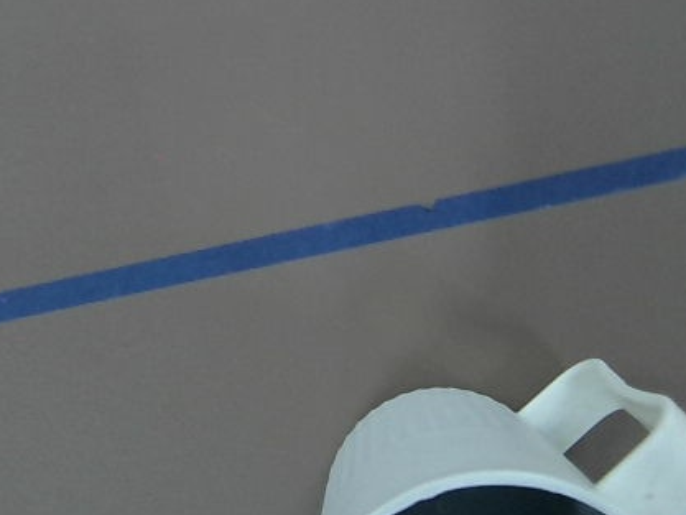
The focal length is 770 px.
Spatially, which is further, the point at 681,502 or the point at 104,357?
the point at 104,357

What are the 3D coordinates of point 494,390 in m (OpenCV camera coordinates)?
(0.050, 0.044, 0.257)

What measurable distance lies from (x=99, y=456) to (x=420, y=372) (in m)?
0.11

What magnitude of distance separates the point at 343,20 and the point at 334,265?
0.267 feet

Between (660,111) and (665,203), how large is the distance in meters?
0.03

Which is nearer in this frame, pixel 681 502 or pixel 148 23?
pixel 681 502

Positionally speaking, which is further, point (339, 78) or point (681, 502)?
point (339, 78)

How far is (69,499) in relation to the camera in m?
0.26

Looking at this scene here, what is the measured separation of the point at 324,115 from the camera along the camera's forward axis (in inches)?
9.93

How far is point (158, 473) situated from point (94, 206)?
0.303ft

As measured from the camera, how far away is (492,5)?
0.817 feet

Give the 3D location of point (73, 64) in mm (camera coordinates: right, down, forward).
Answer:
(-91, -65, 252)

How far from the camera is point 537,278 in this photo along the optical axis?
0.836ft

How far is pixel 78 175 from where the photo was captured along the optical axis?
0.834 feet

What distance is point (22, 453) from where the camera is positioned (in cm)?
25.9

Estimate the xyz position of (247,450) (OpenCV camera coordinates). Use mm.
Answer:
(-32, 64, 259)

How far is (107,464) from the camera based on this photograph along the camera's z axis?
0.851 ft

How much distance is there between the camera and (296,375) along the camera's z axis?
257 mm

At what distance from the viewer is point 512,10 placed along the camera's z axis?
249mm

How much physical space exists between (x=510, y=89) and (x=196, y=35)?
0.11 meters
